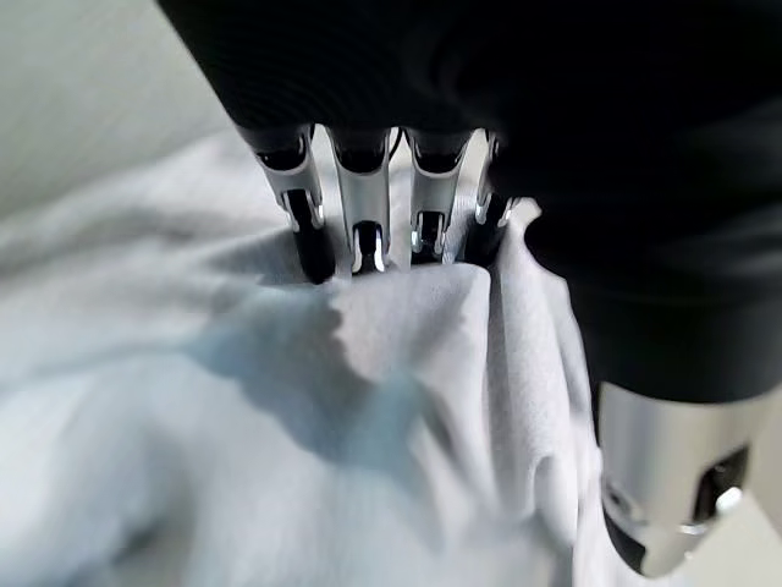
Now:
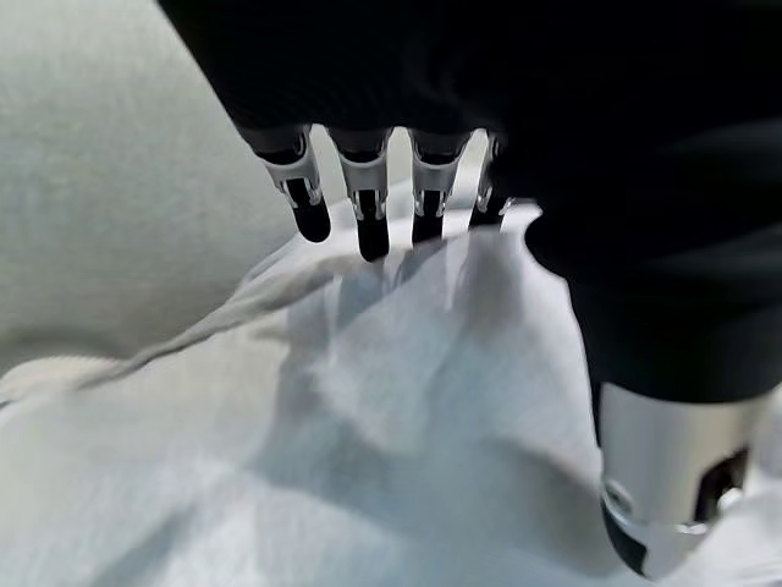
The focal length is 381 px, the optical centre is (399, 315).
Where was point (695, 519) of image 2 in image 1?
on the gripper
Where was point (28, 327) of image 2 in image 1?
out of view
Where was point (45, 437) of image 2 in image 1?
out of view
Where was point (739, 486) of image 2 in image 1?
on the gripper
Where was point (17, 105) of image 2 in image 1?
out of view
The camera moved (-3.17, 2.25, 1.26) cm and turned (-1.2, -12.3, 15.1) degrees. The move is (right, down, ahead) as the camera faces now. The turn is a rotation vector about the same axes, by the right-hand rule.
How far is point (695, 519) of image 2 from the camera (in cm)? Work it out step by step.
In image 1: it moves with the camera, so can't triangulate
Depth by eye: about 6.7 cm
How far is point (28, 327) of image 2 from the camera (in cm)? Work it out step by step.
In image 1: out of view, so can't triangulate
Depth by eye: about 19.0 cm
